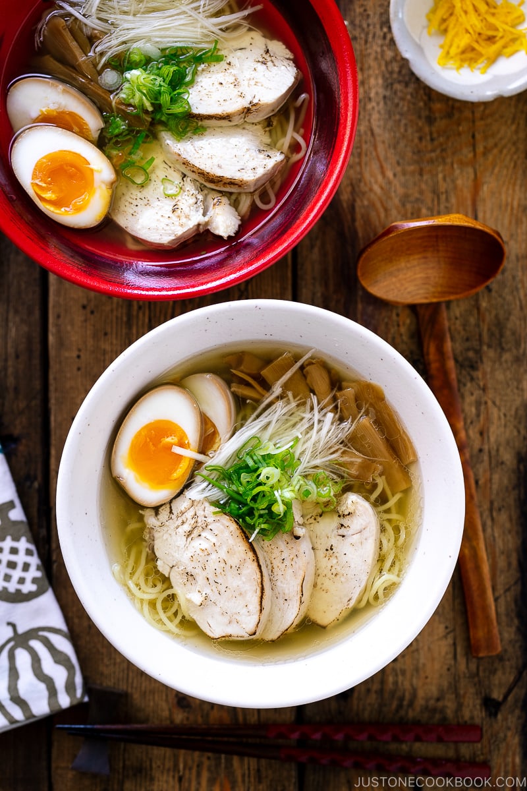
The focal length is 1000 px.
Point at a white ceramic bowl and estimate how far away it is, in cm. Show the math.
Position in the image: (275, 667)
Edges: (190, 312), (325, 695)
Size in the image = √((325 - 190)² + (695 - 312)²) = 406 px
Real size ≈ 18.3 cm
Depth = focal length · real size / size in the image = 1000 · 18.3 / 406 = 45.1 cm
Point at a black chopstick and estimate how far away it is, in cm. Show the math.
Position in the image: (284, 750)
Edges: (60, 728), (490, 768)
Size in the image = √((490 - 60)² + (768 - 728)²) = 432 px
Real size ≈ 22.6 cm
Depth = focal length · real size / size in the image = 1000 · 22.6 / 432 = 52.3 cm
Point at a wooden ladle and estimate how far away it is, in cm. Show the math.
Position in the image: (427, 287)
Edges: (423, 217), (487, 654)
Size in the image = √((487 - 423)² + (654 - 217)²) = 442 px
Real size ≈ 23.2 cm
Depth = focal length · real size / size in the image = 1000 · 23.2 / 442 = 52.5 cm
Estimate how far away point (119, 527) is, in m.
0.487
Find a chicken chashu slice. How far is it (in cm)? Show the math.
Position in the image: (211, 567)
Edges: (166, 503), (257, 633)
Size in the image = √((257 - 166)² + (633 - 503)²) = 159 px
Real size ≈ 7.4 cm
Depth = focal length · real size / size in the image = 1000 · 7.4 / 159 = 46.5 cm
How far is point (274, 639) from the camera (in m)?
0.481
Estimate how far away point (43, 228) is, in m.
0.490
